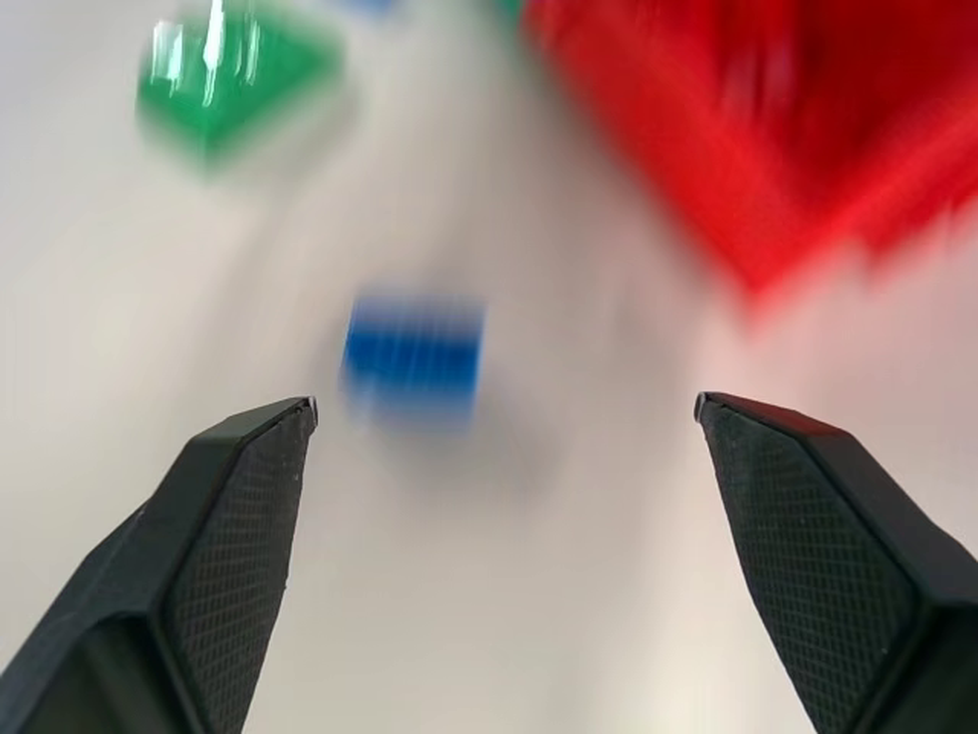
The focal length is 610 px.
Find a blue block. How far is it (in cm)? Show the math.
Location: (413, 354)
Edges: (344, 349), (480, 365)
Span in the image = √((480 − 344)² + (365 − 349)²) = 137 px
Real span ≈ 3.4 cm
Distance = focal length × real span ÷ span in the image = 610 × 3.4 ÷ 137 = 15.1 cm
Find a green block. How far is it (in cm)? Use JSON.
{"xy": [229, 77], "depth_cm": 18.9}
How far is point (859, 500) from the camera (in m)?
0.065
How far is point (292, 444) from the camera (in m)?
0.093
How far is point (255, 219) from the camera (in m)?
0.195
